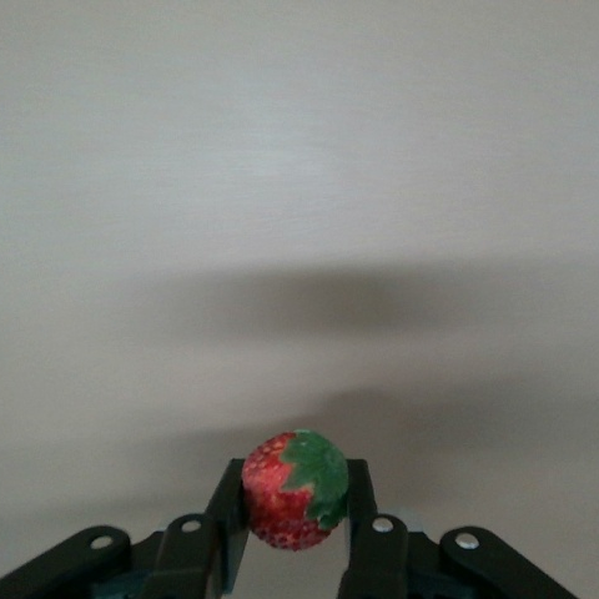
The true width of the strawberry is 3 centimetres.
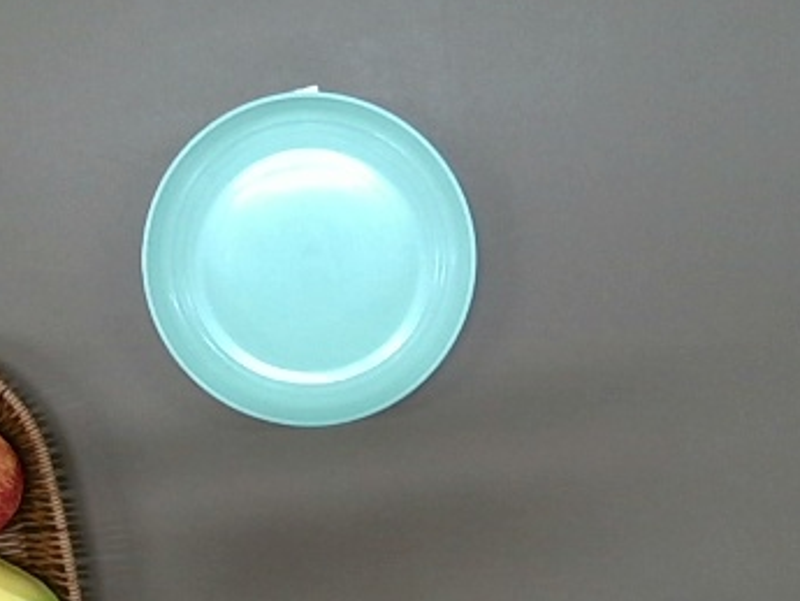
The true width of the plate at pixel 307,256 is 20 centimetres.
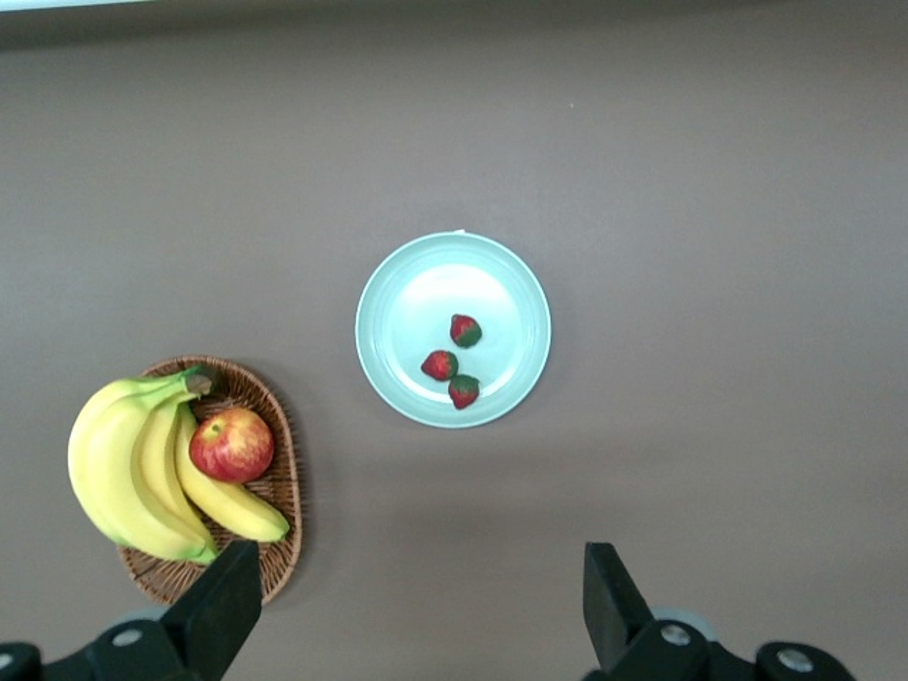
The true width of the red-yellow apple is 8 centimetres.
